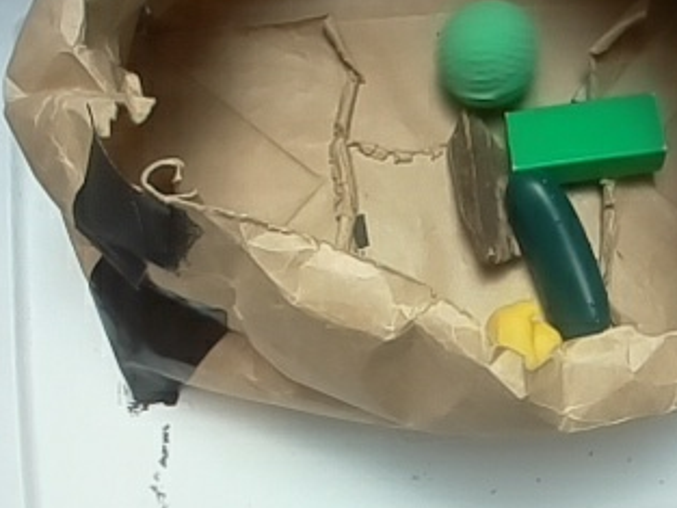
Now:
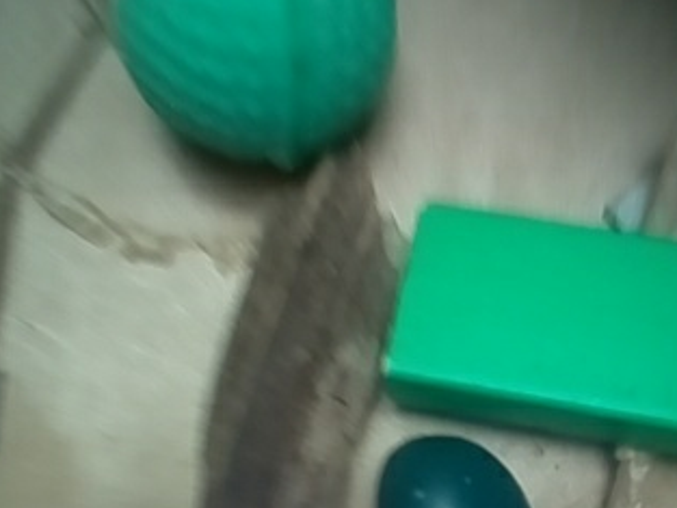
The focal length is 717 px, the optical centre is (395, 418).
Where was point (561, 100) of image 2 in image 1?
[544, 62]
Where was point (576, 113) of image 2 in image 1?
[551, 66]
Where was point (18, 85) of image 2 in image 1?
[336, 109]
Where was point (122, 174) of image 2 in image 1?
[387, 132]
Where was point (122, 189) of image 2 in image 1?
[389, 138]
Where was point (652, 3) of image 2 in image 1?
[570, 15]
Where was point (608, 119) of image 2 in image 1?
[564, 65]
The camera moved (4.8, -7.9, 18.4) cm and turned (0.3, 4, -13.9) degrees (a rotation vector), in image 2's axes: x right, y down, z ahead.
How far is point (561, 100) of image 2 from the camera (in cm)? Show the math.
Same point in image 1: (544, 62)
Lens distortion: too large to triangulate
Depth ≈ 11.4 cm
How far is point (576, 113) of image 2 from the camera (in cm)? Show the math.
Same point in image 1: (551, 66)
Lens distortion: too large to triangulate
Depth ≈ 11.4 cm
